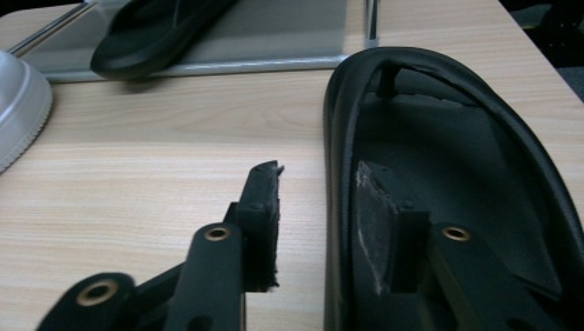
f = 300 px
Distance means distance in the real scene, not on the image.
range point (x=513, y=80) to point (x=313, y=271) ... 21 cm
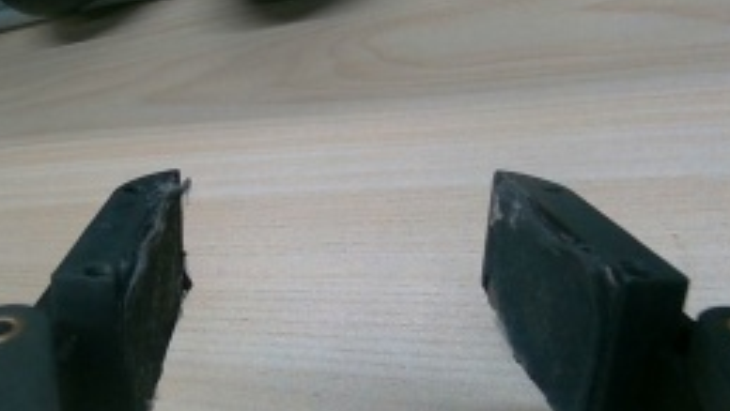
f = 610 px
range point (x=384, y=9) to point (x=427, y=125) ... 7 cm
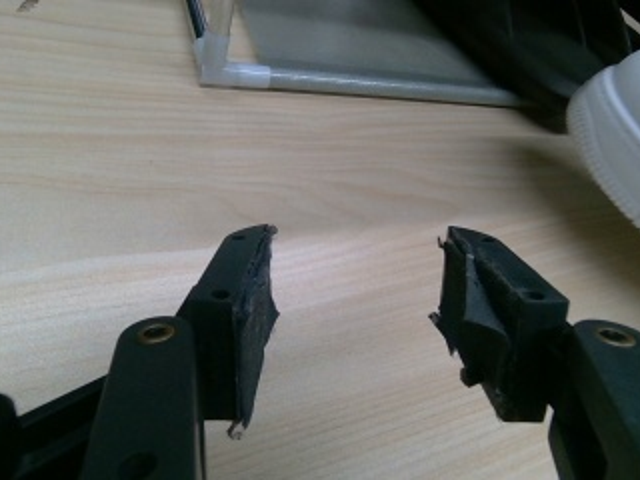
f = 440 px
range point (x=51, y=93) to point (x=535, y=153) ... 27 cm
